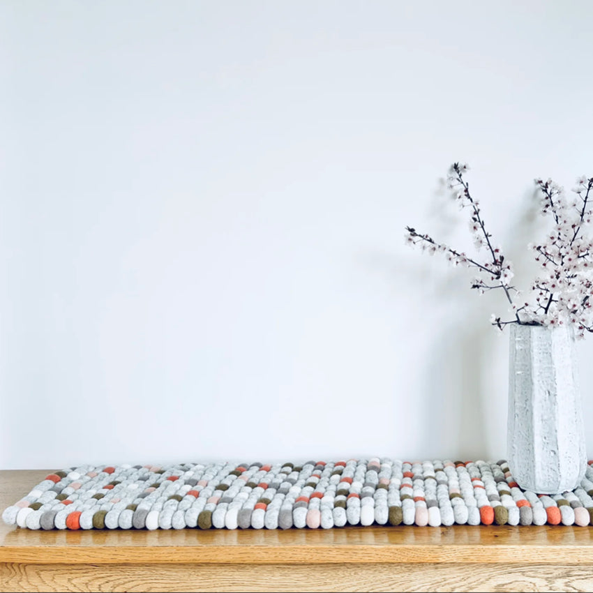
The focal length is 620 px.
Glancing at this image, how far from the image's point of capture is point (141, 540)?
997mm

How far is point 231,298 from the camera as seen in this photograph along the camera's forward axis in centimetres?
137

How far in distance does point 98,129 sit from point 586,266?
3.43ft

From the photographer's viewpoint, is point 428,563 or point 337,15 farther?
point 337,15

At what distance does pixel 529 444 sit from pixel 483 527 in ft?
0.62

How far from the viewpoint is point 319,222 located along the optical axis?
1.35 meters

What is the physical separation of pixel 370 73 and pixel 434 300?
51 cm

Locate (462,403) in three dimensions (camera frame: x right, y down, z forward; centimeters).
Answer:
(36, 23, 135)

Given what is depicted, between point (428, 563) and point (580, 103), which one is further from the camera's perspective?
point (580, 103)

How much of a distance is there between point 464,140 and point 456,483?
0.71 metres

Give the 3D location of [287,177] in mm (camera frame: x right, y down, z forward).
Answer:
(-21, -260, 1350)

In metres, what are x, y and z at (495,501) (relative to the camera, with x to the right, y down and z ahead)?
(0.35, 0.36, 1.08)

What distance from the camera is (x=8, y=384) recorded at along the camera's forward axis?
1.40m

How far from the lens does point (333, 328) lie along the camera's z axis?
1.36 meters

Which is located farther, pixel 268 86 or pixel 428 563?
pixel 268 86

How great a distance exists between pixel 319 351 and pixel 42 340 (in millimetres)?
623

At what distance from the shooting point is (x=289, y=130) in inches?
53.1

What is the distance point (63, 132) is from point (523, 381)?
43.2 inches

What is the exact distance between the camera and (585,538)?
3.21 feet

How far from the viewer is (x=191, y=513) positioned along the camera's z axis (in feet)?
3.43

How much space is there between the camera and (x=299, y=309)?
4.46 ft
